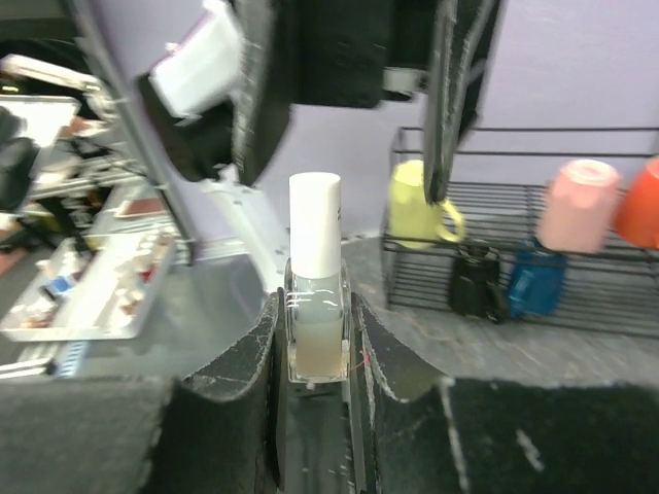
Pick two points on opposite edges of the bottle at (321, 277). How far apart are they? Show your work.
Physical span ≈ 2.0 cm
Opposite edges: (284, 279), (347, 276)
Apparent span = √((347 - 284)² + (279 - 276)²) = 63 px
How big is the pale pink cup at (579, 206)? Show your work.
Physical span ≈ 12.1 cm
Opposite edges: (568, 251), (591, 160)
Apparent span = √((591 - 568)² + (251 - 160)²) = 94 px
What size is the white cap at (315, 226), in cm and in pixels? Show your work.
Physical span ≈ 3.2 cm
Opposite edges: (314, 172), (316, 278)
Apparent span = √((316 - 314)² + (278 - 172)²) = 106 px
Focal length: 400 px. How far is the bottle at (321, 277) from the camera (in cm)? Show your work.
Depth = focal length × physical span / apparent span = 400 × 2.0 / 63 = 12.7 cm
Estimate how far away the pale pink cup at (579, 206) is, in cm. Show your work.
Depth = focal length × physical span / apparent span = 400 × 12.1 / 94 = 51.5 cm
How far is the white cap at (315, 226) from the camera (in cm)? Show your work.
Depth = focal length × physical span / apparent span = 400 × 3.2 / 106 = 12.1 cm
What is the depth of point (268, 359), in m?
0.094
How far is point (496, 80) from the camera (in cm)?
72.0
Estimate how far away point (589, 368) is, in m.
0.571
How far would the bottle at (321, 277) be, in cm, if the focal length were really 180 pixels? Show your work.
Depth = focal length × physical span / apparent span = 180 × 2.0 / 63 = 5.7 cm
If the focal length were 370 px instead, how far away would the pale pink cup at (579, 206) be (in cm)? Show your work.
Depth = focal length × physical span / apparent span = 370 × 12.1 / 94 = 47.6 cm
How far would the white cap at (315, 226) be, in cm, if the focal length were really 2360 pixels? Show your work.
Depth = focal length × physical span / apparent span = 2360 × 3.2 / 106 = 71.2 cm
